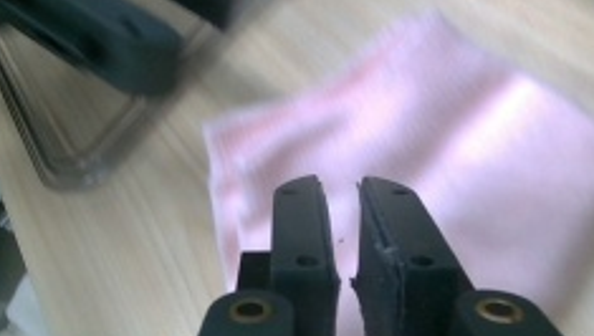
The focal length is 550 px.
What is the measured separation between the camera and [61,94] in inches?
10.18

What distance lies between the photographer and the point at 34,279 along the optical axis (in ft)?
0.72

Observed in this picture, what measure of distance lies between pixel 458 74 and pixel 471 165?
0.03 metres

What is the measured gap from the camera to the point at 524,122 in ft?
0.48

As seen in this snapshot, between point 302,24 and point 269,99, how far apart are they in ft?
0.10

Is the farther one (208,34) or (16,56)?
(16,56)

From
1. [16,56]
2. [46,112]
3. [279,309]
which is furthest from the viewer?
[16,56]

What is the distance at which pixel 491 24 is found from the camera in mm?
164

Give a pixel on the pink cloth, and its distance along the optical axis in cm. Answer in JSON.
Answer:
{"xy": [466, 178], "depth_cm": 14.7}

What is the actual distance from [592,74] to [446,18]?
47mm

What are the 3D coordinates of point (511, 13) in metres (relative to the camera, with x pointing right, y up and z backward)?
(0.063, 0.045, -0.162)

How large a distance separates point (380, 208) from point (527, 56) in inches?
3.61

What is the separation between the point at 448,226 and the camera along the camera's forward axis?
14.3cm

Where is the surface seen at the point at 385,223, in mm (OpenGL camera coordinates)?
(13, -9, -84)

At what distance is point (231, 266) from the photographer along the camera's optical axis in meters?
0.17

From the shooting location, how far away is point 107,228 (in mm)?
211

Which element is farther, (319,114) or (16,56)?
(16,56)

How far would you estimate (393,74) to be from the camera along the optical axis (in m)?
0.17
